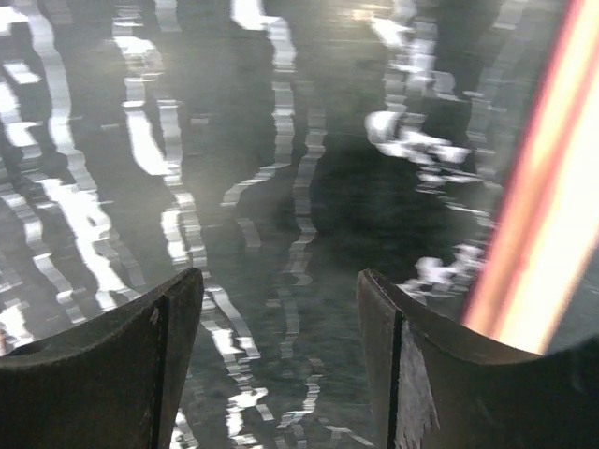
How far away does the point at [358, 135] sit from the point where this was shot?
0.142m.
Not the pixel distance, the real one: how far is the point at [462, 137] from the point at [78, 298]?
0.214m.
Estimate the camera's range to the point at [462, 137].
0.132m.
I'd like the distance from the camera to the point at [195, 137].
0.162m.
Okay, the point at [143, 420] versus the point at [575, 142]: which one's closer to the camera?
The point at [143, 420].
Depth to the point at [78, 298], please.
0.227m.
